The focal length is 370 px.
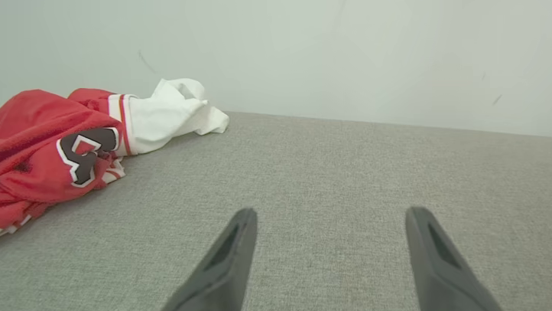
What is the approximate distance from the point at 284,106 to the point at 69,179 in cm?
41.4

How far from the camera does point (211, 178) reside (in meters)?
0.329

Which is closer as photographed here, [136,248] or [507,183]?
[136,248]

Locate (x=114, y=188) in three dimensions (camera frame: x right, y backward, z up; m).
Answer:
(-0.132, -0.322, -0.028)

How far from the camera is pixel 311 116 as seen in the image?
64.6 centimetres

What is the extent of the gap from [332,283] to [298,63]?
0.461 m

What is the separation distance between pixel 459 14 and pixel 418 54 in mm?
80

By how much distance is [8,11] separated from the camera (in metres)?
0.660

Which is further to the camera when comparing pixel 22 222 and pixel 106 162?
pixel 106 162

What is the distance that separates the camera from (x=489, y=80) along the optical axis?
57.7 centimetres

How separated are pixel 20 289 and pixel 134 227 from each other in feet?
0.247

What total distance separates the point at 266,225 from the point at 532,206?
219 mm

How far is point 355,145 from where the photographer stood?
384mm

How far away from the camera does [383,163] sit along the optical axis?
0.344 meters

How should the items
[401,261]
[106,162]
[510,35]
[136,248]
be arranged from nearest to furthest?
[401,261]
[136,248]
[106,162]
[510,35]

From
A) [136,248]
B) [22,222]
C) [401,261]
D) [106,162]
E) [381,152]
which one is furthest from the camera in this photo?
[381,152]

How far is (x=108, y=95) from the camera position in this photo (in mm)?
397

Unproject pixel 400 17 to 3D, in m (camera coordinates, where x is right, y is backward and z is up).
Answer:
(0.190, -0.568, 0.209)

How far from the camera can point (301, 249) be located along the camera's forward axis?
0.242 meters

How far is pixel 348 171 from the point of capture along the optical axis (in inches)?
13.02

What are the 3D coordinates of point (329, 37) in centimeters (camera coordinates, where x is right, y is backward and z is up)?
(8.5, -59.6, 18.3)

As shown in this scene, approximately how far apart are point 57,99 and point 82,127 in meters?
0.097
